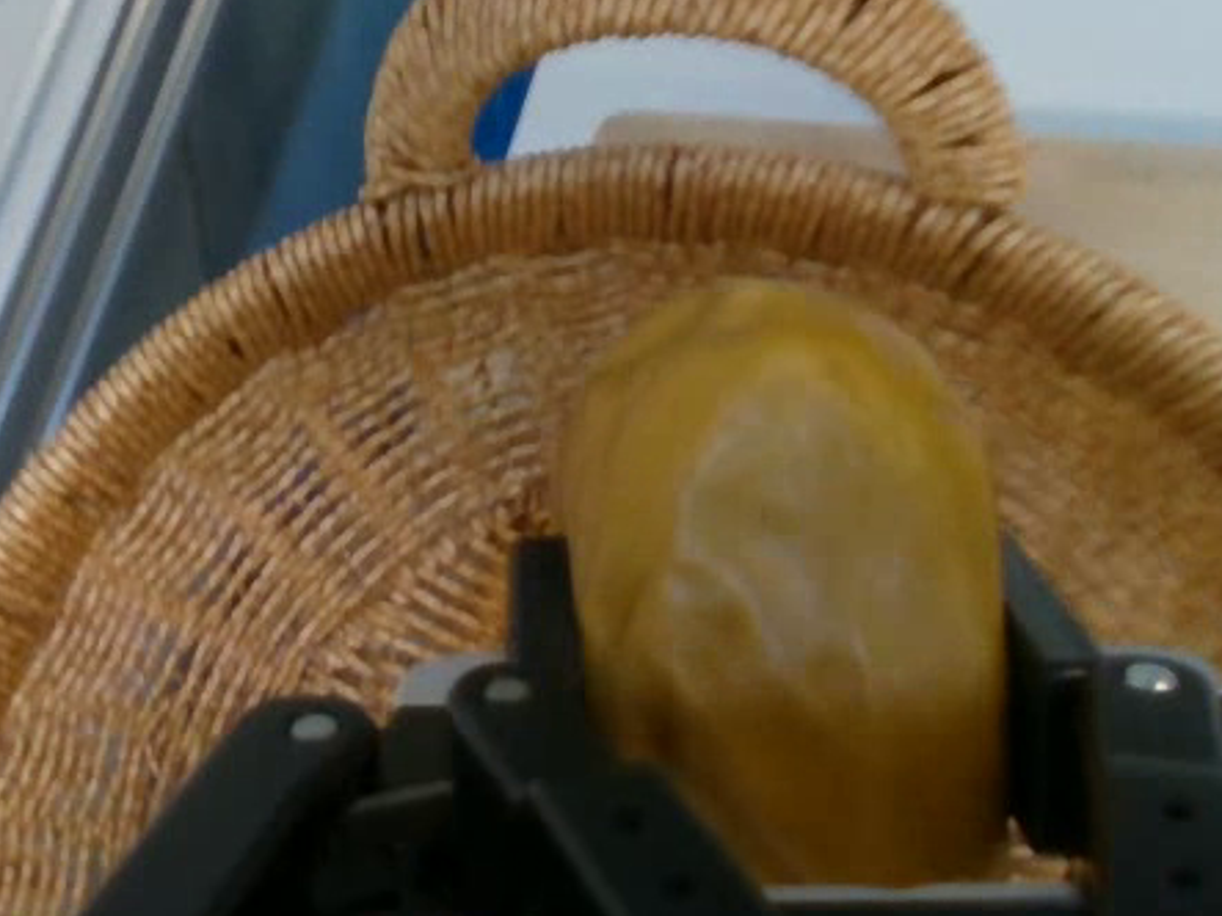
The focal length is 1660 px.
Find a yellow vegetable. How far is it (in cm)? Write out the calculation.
Location: (773, 486)
Edges: (578, 599), (996, 571)
Apparent size = √((996 - 578)² + (599 - 571)²) = 419 px
True size ≈ 3.9 cm
Depth = focal length · true size / apparent size = 1660 · 3.9 / 419 = 15.5 cm
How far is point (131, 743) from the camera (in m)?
0.338
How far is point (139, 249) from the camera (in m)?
0.491
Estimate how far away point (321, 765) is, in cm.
12.8
